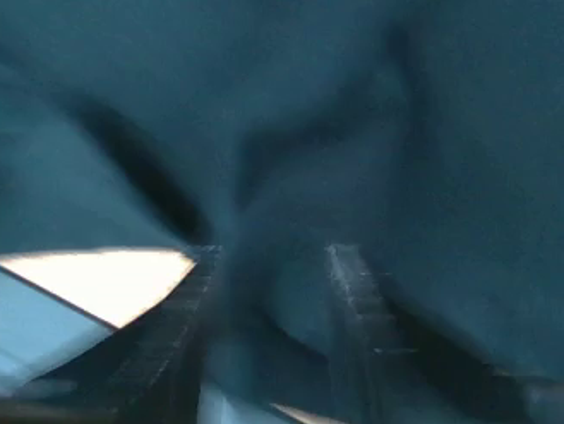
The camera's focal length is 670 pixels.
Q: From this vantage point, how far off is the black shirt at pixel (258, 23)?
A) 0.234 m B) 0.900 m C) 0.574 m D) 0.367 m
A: A
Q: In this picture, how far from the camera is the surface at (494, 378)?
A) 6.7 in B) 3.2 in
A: B
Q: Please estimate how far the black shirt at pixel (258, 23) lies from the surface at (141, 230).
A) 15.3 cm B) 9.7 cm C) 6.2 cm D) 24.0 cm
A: B
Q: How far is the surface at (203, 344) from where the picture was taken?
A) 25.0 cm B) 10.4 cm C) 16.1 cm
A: B
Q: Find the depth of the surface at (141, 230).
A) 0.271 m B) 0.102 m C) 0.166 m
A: A
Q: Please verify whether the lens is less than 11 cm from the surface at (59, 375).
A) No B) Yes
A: B
